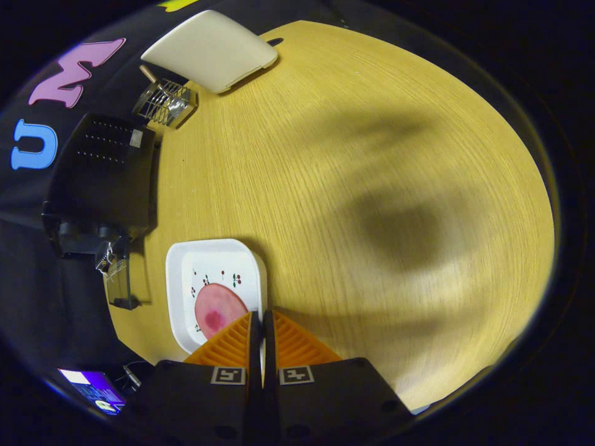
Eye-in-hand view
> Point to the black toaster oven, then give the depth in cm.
(102, 173), 19 cm
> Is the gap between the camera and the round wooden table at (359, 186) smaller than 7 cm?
No
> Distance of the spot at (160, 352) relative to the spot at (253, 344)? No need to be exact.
38 cm
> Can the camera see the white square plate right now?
Yes
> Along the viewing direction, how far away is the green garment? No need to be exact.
I don't see a green garment.
